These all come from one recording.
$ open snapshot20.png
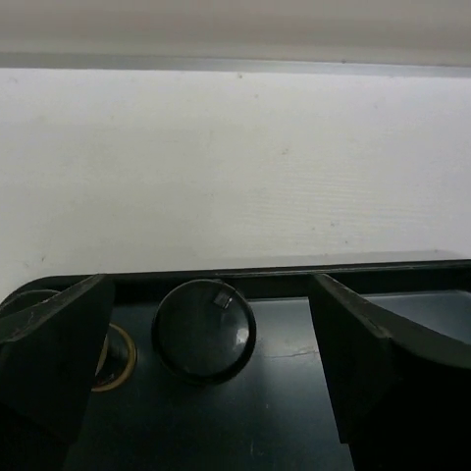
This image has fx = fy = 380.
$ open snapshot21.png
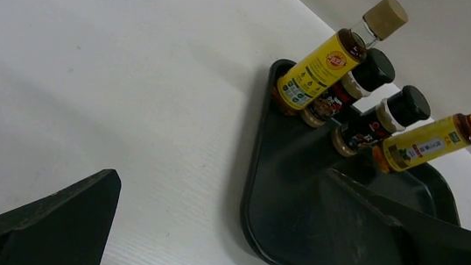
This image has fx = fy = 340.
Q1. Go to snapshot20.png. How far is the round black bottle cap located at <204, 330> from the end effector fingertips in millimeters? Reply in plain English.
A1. From the fingertips, the distance to the round black bottle cap located at <204, 330> comes to 18 millimetres.

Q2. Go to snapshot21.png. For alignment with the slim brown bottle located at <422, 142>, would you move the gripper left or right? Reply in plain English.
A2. To center on the slim brown bottle located at <422, 142>, the arm must translate right.

